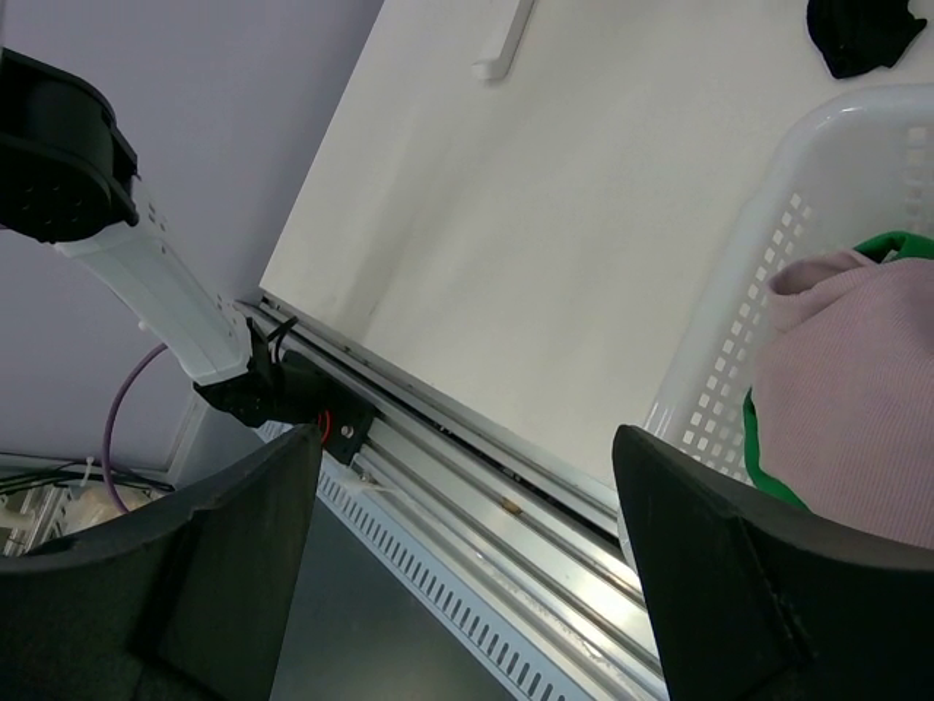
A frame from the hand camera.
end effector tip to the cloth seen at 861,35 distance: 39.7 cm
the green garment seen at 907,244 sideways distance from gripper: right by 21.4 cm
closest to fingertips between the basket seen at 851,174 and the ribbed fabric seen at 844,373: the ribbed fabric
